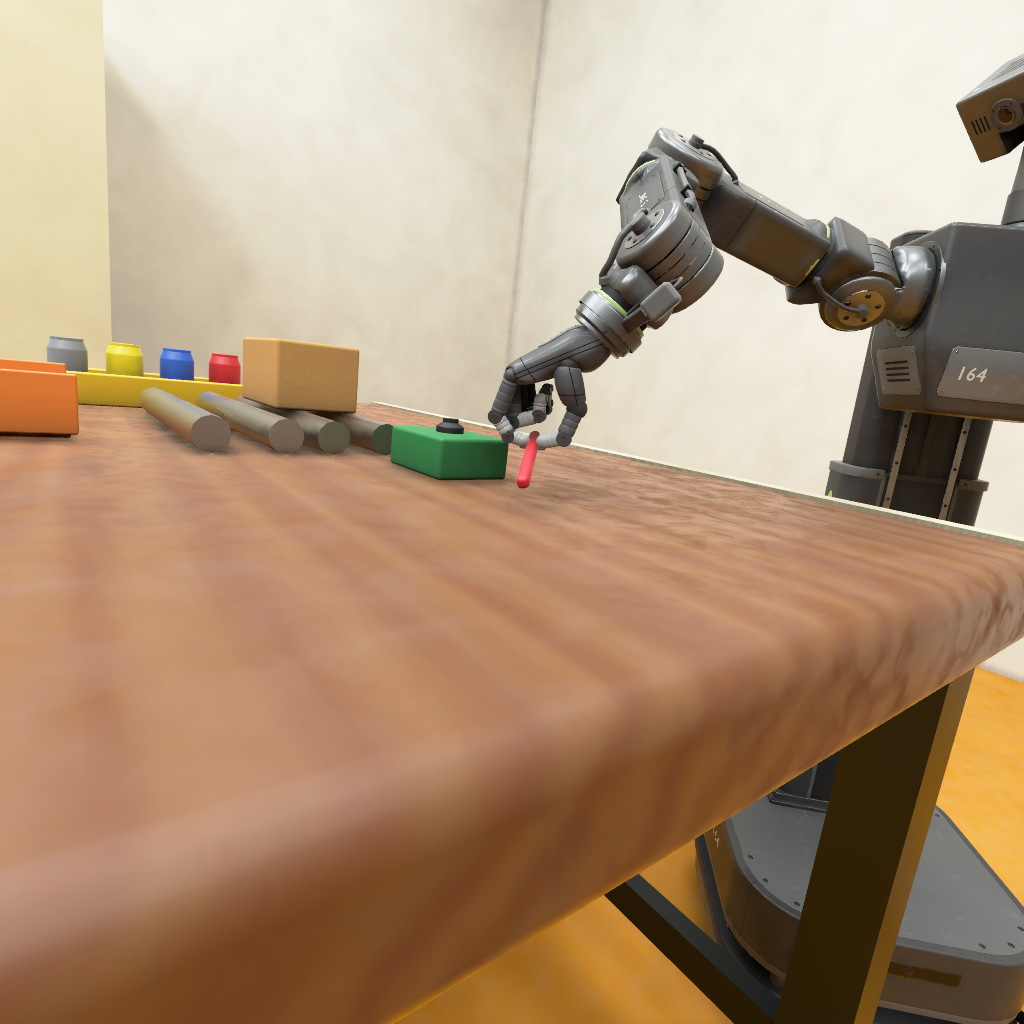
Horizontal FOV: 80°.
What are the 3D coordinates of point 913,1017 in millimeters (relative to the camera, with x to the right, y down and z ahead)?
(594, 748, 901)

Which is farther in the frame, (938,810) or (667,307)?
(938,810)

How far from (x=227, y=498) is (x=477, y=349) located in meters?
4.580

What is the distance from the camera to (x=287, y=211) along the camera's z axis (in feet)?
12.315

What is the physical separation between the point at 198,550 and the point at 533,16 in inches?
217.47

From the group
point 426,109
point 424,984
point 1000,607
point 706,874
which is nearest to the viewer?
point 424,984

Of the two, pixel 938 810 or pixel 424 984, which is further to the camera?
pixel 938 810

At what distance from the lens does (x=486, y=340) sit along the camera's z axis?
4.837 meters

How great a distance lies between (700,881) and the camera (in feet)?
3.896

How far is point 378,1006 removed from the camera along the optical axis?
150 millimetres

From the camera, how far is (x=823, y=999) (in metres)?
0.637

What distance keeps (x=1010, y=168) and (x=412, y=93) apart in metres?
3.412

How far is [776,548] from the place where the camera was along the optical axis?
440 millimetres

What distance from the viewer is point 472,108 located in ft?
14.182

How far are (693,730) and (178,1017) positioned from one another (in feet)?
0.533

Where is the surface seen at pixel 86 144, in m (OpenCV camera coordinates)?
(-1.545, -1.335, 2.210)

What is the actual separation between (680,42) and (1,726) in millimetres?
4588

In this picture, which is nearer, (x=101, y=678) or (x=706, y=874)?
(x=101, y=678)

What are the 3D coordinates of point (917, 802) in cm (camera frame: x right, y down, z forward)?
(37.6, 26.9, 56.4)

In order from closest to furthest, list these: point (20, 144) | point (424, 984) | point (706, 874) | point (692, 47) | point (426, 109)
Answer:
point (424, 984) < point (706, 874) < point (20, 144) < point (692, 47) < point (426, 109)

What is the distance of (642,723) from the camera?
0.200 m

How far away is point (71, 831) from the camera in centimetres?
12.1

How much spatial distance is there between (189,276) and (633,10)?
3.214 meters
